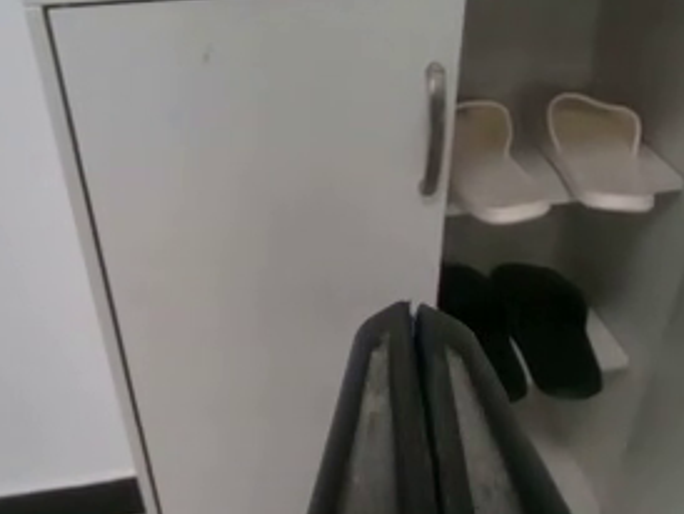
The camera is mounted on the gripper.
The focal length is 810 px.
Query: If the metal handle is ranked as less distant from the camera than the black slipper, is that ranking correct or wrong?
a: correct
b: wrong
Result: a
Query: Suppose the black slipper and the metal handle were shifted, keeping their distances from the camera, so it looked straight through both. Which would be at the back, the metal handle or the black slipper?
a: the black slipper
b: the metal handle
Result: a
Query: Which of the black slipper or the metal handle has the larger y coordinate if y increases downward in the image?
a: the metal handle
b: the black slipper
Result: b
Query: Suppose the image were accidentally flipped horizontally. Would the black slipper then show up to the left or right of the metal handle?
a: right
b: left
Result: b
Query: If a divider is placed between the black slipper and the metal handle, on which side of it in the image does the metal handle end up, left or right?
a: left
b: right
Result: a
